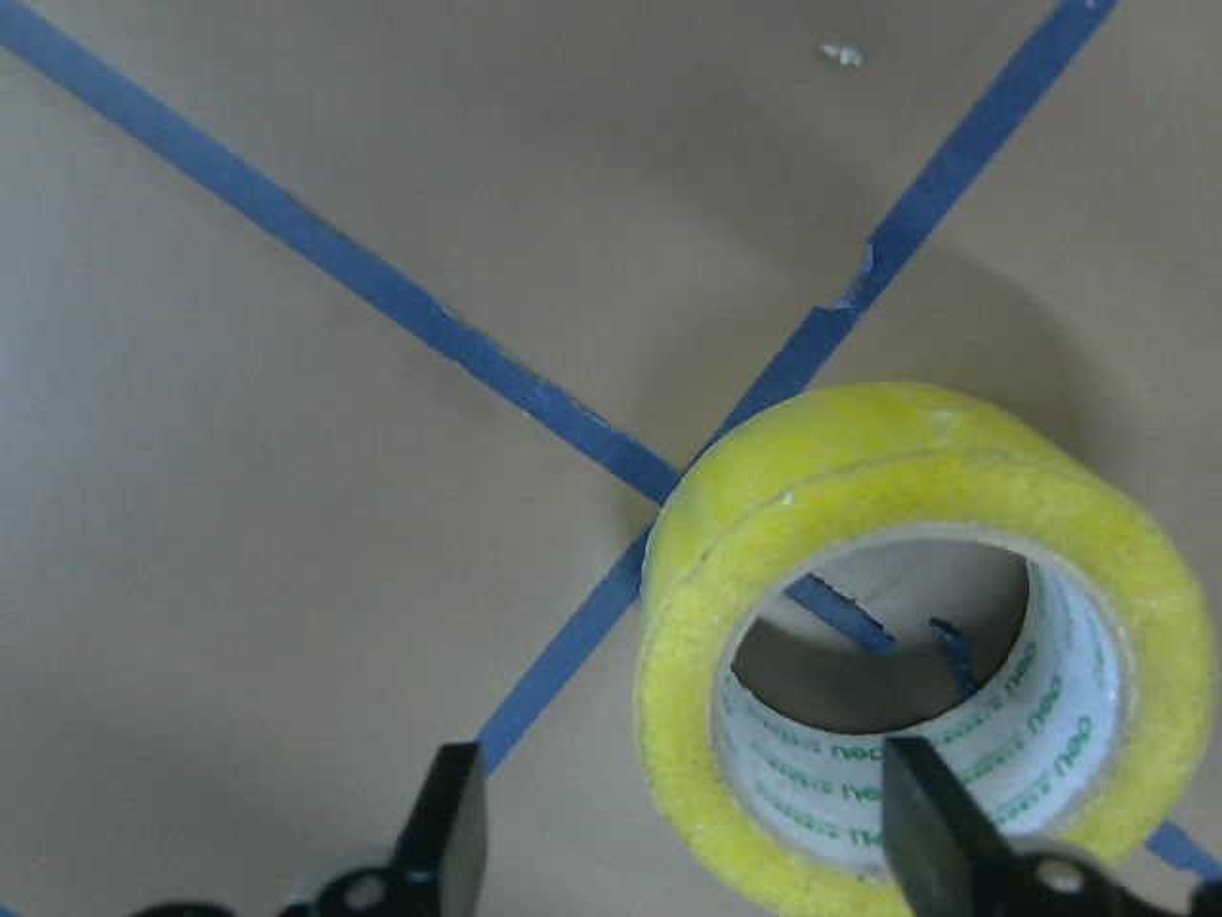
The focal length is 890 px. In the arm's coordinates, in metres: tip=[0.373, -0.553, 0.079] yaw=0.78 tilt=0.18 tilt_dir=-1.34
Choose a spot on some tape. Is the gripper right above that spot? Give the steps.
Tape: pixel (1075, 746)
Where the gripper would land: (683, 730)
Error right in the picture ≈ 0.081 m
Error up in the picture ≈ -0.009 m
Picture right, in the arm's axes = (cos(yaw), sin(yaw)) = (cos(0.78), sin(0.78)) = (0.711, 0.703)
Picture up, in the arm's axes = (-sin(yaw), cos(yaw)) = (-0.703, 0.711)
Move = error right × picture right + error up × picture up = 0.081 × (0.711, 0.703) + (-0.009) × (-0.703, 0.711) = (0.064, 0.051) m
Target = tip + move = (0.373, -0.553) + (0.064, 0.051) = (0.437, -0.502) m
Distance to move = √(0.064² + 0.051²) = 0.082 m
Lined up (within 0.02 m)? 0.082 ≥ 0.02, so no
